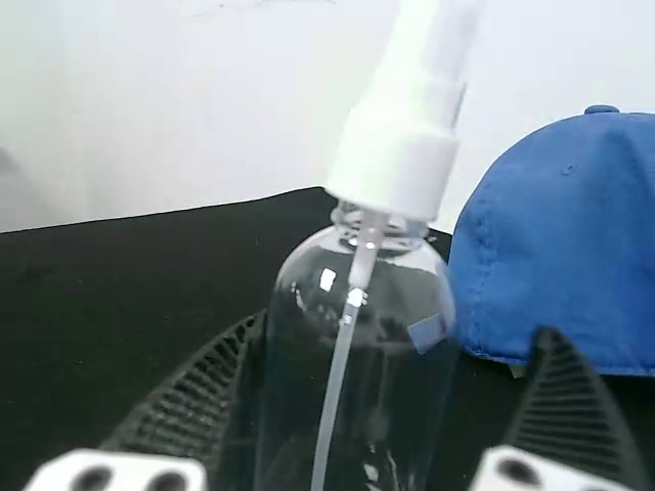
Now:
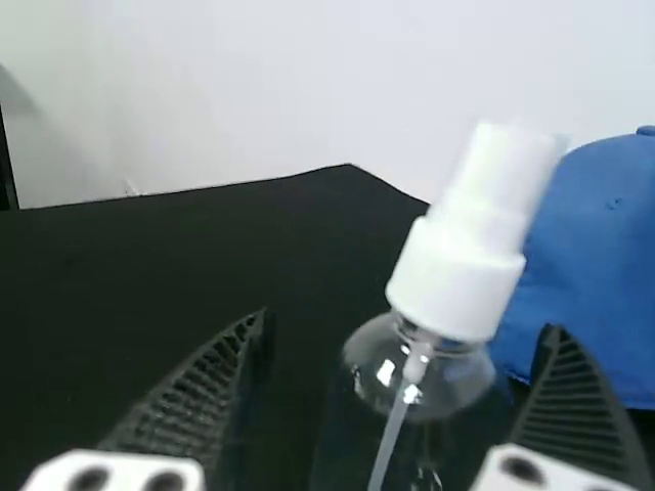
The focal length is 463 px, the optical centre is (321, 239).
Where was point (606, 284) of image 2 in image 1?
[569, 249]
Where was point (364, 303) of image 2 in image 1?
hidden
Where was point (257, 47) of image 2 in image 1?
[227, 86]
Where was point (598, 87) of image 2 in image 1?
[549, 86]
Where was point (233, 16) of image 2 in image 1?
[203, 59]
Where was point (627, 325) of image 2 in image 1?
[596, 288]
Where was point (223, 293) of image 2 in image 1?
[188, 299]
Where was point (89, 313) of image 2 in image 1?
[45, 323]
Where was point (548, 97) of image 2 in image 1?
[504, 102]
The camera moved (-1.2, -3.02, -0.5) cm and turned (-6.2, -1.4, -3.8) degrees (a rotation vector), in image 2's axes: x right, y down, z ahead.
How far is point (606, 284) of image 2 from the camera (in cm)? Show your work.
Same point in image 1: (569, 249)
Lens distortion: small
With the camera's turn undone = (569, 249) rotated by (6.2, 1.4, 3.8) degrees = (585, 216)
Shift in y = 216 - 284 = -68 px
Pixels from centre = 216 - 239 = -23 px
Depth = (focal length * move down - pixels from centre * move ahead) / shift = (463 * (-3.02) - (-23) * (-0.5)) / (-68) = (-1398.26 - 11.5) / (-68) = -1409.76 / (-68) = 20.7 cm
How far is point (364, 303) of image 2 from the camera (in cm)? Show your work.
Same point in image 1: hidden, so can't triangulate
Depth by eye ≈ 27.1 cm
